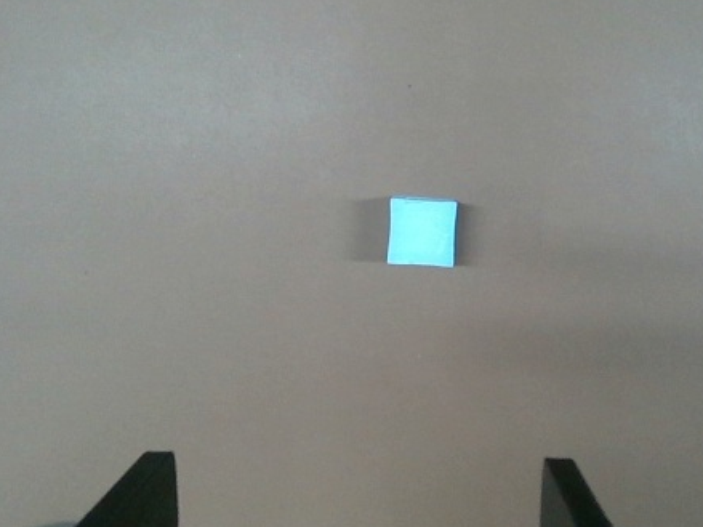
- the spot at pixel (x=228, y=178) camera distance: 0.626 m
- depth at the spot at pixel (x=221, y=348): 0.652 m
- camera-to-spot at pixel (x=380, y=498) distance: 0.660 m
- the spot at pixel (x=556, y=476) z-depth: 0.140 m
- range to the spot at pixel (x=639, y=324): 0.608 m
